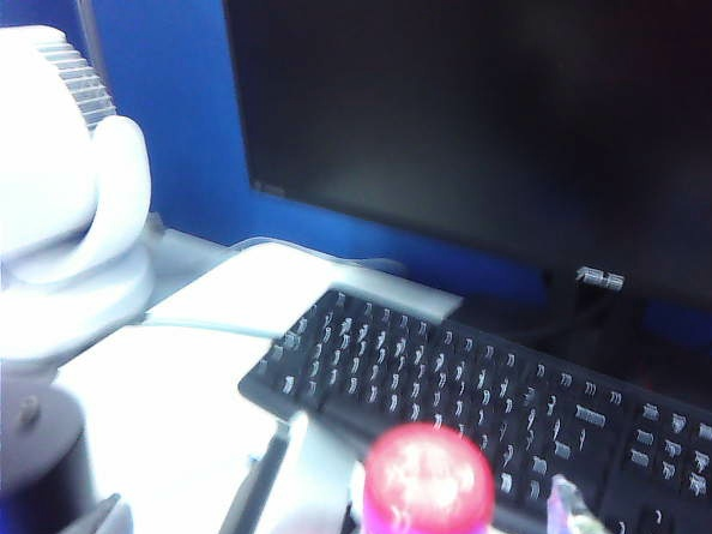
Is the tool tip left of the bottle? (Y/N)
Y
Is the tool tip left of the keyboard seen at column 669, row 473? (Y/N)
Y
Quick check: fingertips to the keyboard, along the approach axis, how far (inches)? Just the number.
7.7
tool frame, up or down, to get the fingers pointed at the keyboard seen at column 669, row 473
down
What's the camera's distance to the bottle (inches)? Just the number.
5.0
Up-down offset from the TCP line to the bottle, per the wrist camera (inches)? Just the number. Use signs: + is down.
1.2
